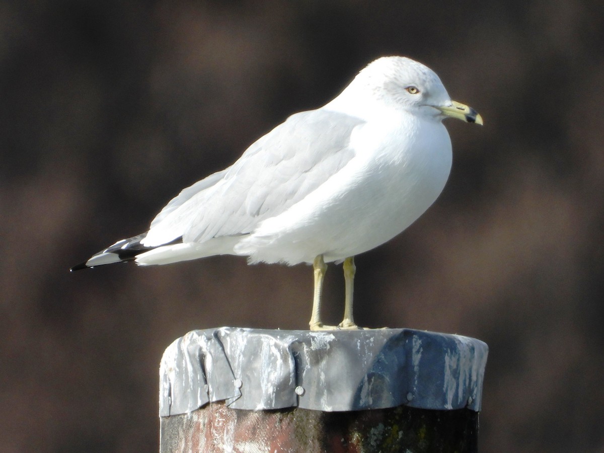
the ring-billed gull z distance from camera = 1191 mm
